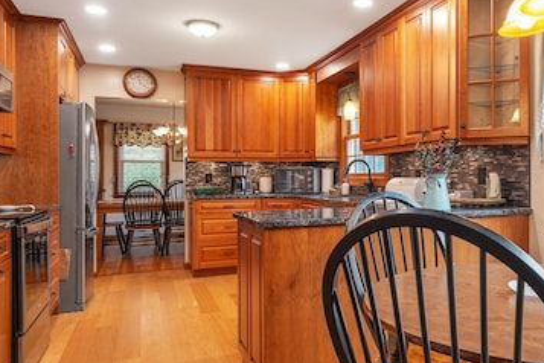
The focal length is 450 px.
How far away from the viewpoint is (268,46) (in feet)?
15.0

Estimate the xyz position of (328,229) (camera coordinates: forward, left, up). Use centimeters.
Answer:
(215, -28, -23)

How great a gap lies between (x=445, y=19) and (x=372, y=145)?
1.27 metres

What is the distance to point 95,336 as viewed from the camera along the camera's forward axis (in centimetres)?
329

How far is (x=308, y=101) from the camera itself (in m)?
5.54

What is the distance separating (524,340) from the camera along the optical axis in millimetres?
862

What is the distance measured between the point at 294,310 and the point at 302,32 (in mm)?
2784

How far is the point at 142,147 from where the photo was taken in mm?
8327

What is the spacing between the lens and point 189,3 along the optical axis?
3561 mm

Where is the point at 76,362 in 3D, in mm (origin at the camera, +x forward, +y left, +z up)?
(2858, 1068, -1021)

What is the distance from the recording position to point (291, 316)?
2.12 m

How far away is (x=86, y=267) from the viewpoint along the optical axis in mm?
4026

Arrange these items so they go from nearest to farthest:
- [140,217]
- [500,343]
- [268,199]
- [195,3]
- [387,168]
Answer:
[500,343] < [195,3] < [387,168] < [268,199] < [140,217]

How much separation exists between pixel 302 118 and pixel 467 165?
279cm

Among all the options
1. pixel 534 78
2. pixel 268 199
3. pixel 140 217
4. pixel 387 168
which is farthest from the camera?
pixel 140 217

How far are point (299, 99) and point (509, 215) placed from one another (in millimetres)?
3471

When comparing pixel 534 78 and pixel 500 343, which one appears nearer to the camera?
pixel 500 343

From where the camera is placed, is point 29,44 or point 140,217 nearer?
point 29,44

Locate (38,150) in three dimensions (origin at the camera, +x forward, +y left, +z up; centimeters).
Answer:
(396, 177, 25)

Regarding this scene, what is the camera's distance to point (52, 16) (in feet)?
13.1

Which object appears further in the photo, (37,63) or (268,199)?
(268,199)

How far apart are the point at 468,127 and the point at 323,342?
1579 mm

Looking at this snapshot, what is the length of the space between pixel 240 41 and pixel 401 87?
1819 mm
